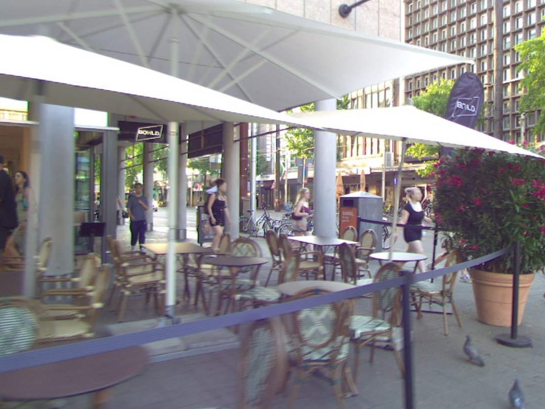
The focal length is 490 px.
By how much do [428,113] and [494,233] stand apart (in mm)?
1720

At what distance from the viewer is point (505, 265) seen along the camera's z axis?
17.5 ft

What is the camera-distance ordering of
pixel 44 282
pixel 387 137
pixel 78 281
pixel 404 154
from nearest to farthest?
pixel 404 154 → pixel 44 282 → pixel 78 281 → pixel 387 137

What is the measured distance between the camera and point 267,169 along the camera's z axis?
206 ft

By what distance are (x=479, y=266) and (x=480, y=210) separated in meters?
0.96

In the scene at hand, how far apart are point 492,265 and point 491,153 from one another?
92.6ft

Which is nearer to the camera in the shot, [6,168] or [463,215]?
[463,215]

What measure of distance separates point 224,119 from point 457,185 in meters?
8.21

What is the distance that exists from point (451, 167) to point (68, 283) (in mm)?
5856

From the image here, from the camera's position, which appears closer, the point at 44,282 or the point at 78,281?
the point at 44,282

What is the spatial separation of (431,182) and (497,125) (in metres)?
24.4

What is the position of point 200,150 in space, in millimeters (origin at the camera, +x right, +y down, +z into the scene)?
(-2119, -1561, 14971)

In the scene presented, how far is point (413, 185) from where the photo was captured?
819 cm

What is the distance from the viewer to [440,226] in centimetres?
577

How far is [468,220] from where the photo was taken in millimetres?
5274

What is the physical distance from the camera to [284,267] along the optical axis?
740 centimetres

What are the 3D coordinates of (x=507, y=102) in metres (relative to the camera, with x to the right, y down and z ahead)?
(15.65, -6.53, 31.44)

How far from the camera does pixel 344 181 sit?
157 ft

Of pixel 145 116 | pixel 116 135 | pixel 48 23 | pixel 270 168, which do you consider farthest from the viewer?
pixel 270 168

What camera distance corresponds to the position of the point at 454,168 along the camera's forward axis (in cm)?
557

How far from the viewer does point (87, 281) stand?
794 centimetres

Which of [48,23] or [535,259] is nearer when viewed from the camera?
[48,23]

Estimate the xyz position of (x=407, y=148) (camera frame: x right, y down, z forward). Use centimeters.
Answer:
(129, -51, 460)
